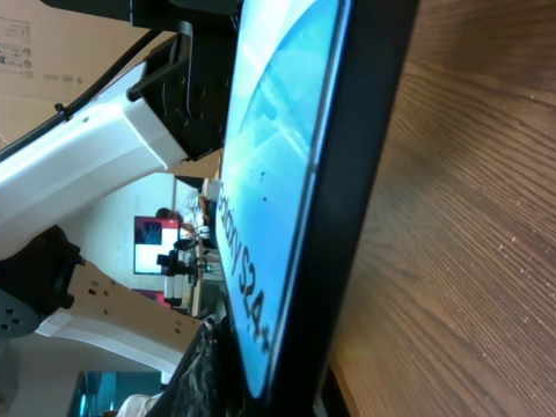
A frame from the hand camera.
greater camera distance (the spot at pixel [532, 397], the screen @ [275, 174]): the spot at pixel [532, 397]
